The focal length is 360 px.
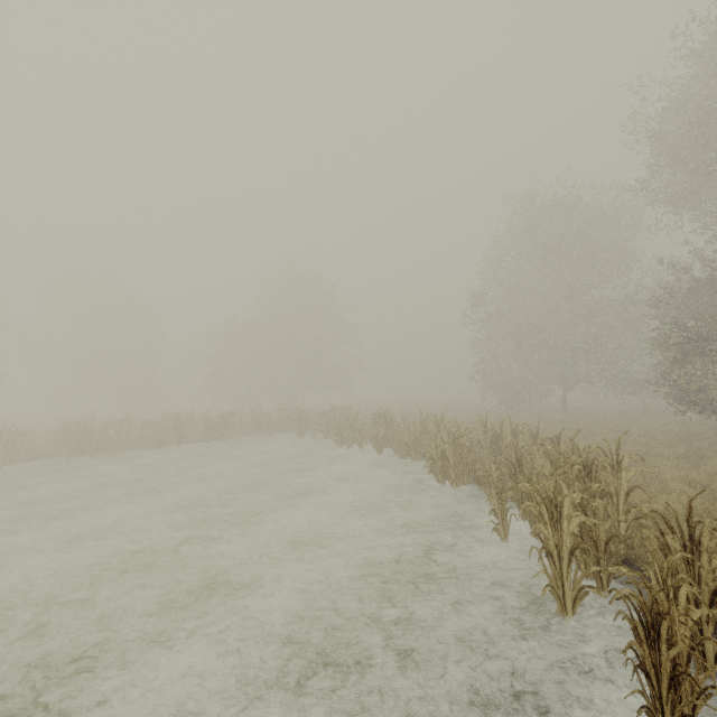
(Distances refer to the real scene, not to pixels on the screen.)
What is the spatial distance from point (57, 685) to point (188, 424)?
19.3 meters

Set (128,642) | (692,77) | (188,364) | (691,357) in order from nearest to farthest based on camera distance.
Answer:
1. (128,642)
2. (691,357)
3. (692,77)
4. (188,364)

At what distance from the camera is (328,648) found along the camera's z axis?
489 centimetres

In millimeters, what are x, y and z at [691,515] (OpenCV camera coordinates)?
(3604, 1702, 3877)

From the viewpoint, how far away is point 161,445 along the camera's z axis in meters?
19.3

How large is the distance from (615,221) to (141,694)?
34.1m

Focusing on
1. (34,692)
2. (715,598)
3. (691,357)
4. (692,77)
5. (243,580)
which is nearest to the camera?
(715,598)

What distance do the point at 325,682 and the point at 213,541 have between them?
5.40m

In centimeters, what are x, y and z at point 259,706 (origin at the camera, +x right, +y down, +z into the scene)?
(-112, 393, 405)

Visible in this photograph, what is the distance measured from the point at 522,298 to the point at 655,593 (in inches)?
1261

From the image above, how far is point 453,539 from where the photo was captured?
783cm

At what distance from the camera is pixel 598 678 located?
13.2ft

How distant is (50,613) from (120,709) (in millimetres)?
3059

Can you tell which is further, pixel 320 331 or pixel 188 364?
pixel 188 364

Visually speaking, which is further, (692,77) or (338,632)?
(692,77)

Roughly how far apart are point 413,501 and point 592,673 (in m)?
6.49

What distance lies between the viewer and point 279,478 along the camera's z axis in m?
14.1

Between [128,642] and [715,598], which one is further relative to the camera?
[128,642]

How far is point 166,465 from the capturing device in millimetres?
16422

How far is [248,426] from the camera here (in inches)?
1043

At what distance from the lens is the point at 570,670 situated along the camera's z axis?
4152 millimetres
